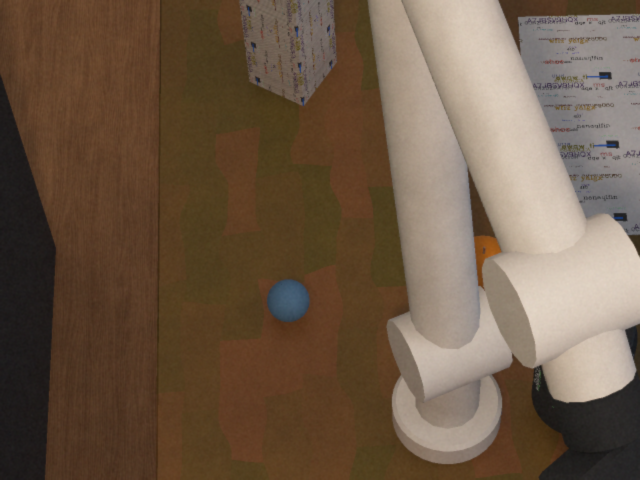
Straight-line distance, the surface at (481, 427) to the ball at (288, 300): 0.23 m.
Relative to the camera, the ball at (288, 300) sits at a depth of 1.69 m.
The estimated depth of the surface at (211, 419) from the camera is 1.67 m.
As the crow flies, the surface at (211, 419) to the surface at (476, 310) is 0.32 m.
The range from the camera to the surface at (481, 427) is 1.61 m.
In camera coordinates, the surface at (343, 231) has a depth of 1.78 m.
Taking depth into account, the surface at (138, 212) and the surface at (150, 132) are 0.17 m apart.
